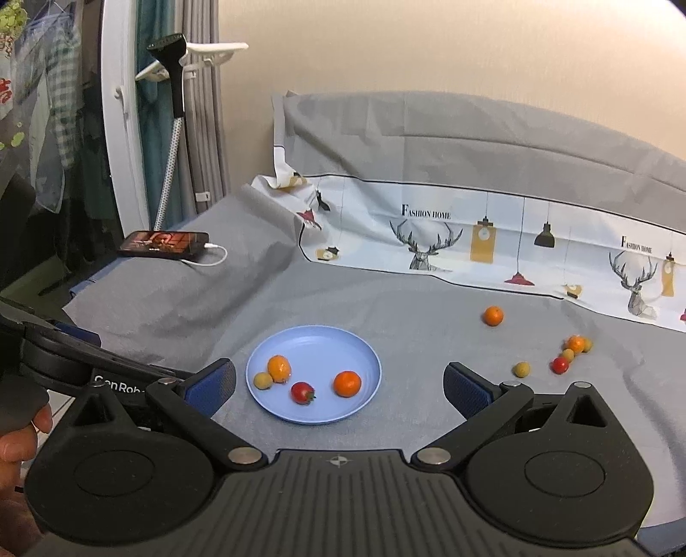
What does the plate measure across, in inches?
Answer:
About 7.6 in
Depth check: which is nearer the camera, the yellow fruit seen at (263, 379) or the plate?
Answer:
The yellow fruit
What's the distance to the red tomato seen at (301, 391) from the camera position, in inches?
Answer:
About 16.0 in
